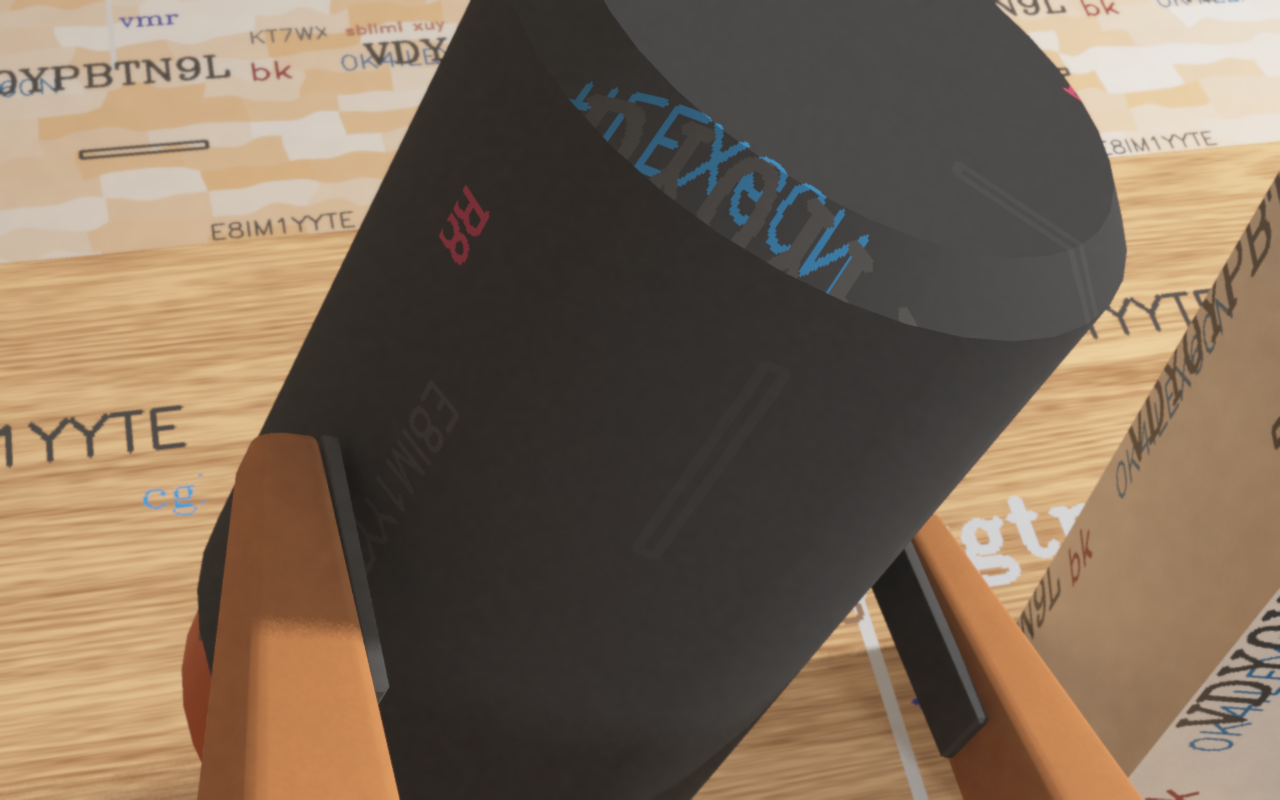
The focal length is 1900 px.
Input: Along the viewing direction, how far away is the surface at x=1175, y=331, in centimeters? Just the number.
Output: 51.5
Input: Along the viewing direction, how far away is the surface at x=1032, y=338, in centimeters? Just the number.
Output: 19.6
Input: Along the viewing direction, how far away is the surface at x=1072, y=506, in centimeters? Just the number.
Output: 47.8
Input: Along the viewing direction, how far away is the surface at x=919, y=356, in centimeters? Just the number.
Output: 19.1
